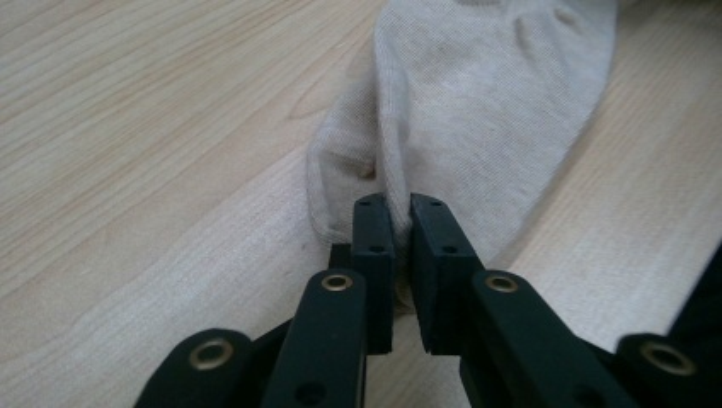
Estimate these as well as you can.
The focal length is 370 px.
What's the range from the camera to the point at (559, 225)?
5.1 inches.

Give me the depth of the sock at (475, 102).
5.5 inches.

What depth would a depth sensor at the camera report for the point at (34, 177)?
5.2 inches.

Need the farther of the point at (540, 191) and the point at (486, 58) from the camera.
The point at (486, 58).

